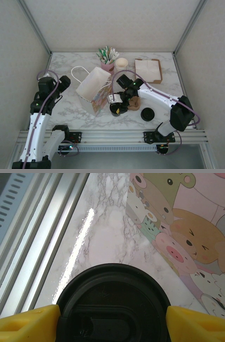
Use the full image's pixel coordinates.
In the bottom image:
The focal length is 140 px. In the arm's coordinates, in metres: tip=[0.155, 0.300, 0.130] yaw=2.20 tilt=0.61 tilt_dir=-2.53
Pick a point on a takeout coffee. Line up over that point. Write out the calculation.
Takeout coffee: at (112, 296)
Spot straight below the gripper: (113, 311)
Offset right in the image ≈ -0.001 m
Offset up in the image ≈ 0.011 m
Image right, in the arm's axes = (cos(yaw), sin(yaw)) = (cos(2.20), sin(2.20)) = (-0.589, 0.808)
Image up, in the arm's axes = (-sin(yaw), cos(yaw)) = (-0.808, -0.589)
Move = offset right × image right + offset up × image up = -0.001 × (-0.589, 0.808) + 0.011 × (-0.808, -0.589) = (-0.008, -0.007) m
New position = tip + move = (0.155, 0.300) + (-0.008, -0.007) = (0.147, 0.293) m
Length of the move = √((-0.008)² + (-0.007)²) = 0.011 m
Lined up before moving (within 0.02 m)? 0.011 < 0.02, so yes
